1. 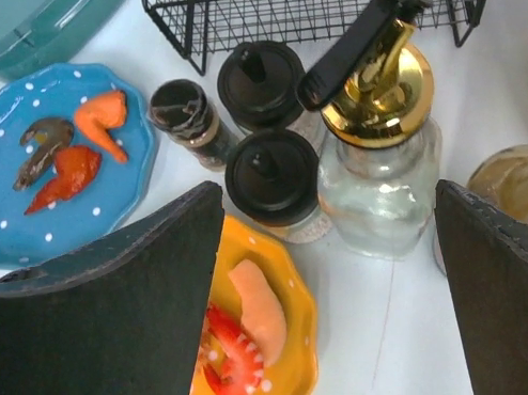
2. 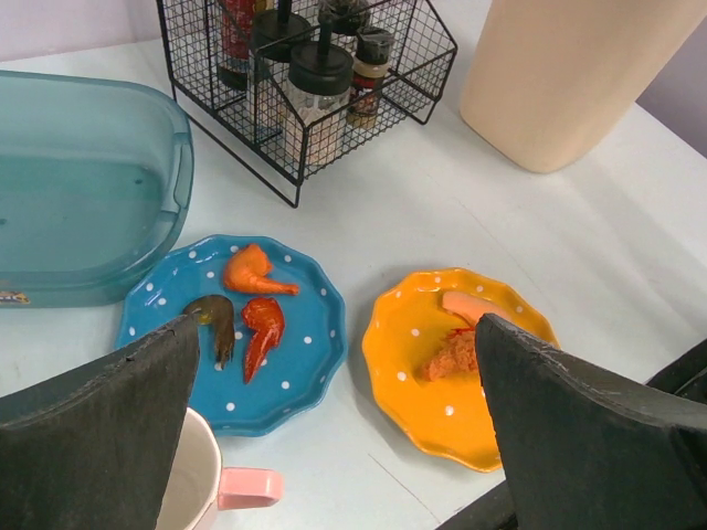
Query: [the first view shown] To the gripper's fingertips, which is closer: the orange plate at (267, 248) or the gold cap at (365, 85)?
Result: the gold cap
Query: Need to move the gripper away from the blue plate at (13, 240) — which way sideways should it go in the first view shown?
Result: right
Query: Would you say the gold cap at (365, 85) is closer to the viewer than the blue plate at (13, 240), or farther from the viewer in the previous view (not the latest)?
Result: closer
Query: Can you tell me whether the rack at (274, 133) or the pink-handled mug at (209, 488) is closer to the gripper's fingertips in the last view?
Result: the pink-handled mug
